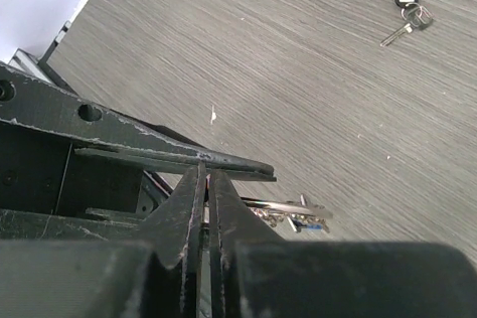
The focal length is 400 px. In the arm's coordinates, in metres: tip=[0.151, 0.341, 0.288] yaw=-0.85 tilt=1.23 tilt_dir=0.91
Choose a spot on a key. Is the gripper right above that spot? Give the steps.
Key: at (419, 19)
Spot straight below the gripper: (344, 227)
Offset right in the picture ≈ 0.092 m
Offset up in the picture ≈ 0.197 m
Picture right, in the arm's axes = (cos(yaw), sin(yaw)) = (cos(-0.85), sin(-0.85)) = (0.660, -0.751)
Picture up, in the arm's axes = (-sin(yaw), cos(yaw)) = (0.751, 0.660)
Move = offset right · picture right + offset up · picture up = 0.092 · (0.660, -0.751) + 0.197 · (0.751, 0.660) = (0.209, 0.061) m
Goal = tip + move = (0.151, 0.341) + (0.209, 0.061) = (0.360, 0.402) m
Distance to move = √(0.209² + 0.061²) = 0.218 m
Lined up (within 0.02 m)? 0.218 ≥ 0.02, so no
